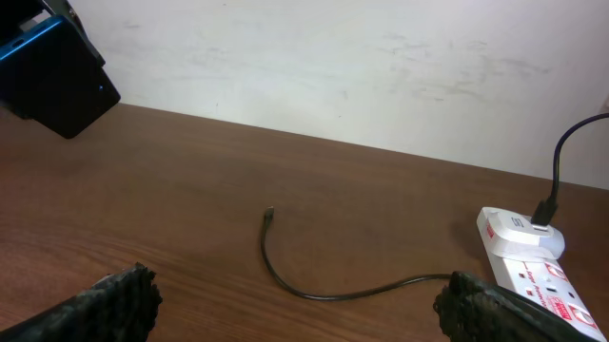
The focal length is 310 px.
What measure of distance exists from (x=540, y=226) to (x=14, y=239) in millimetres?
568

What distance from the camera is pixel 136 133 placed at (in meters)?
0.60

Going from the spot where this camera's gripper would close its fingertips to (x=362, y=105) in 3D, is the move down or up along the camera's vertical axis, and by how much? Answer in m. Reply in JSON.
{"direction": "up", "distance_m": 0.159}

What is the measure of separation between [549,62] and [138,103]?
0.82m

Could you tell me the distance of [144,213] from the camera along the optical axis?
38.9cm

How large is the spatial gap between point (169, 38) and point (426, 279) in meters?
0.65

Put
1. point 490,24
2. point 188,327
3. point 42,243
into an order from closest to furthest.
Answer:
1. point 188,327
2. point 42,243
3. point 490,24

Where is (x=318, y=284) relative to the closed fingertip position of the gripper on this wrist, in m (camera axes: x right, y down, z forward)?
(0.017, 0.081, 0.217)

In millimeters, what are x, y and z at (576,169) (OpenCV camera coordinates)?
(481, 0, 536)

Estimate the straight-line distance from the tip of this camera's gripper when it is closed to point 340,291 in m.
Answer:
0.23

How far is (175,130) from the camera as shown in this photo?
24.56 inches

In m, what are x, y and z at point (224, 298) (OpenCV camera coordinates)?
(-0.073, 0.121, 0.289)

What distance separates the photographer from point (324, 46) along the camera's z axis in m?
0.57

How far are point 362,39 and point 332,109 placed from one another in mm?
140

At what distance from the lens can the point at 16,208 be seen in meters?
0.38

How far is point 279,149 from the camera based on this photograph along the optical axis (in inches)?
22.99

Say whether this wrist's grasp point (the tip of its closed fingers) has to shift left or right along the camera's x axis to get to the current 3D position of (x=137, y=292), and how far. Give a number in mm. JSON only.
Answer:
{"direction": "left", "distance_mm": 46}

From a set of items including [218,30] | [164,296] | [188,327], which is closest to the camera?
[188,327]

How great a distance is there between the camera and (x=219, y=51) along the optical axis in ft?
2.05

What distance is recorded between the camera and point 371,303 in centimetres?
29.7

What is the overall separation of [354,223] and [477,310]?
33.0 centimetres

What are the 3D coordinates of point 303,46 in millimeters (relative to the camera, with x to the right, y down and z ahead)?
(3, -232, 578)

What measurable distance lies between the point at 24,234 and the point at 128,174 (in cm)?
14.8

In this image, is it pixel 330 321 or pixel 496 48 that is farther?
pixel 496 48

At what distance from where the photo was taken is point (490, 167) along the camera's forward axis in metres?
0.58

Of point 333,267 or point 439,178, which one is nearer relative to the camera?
point 333,267
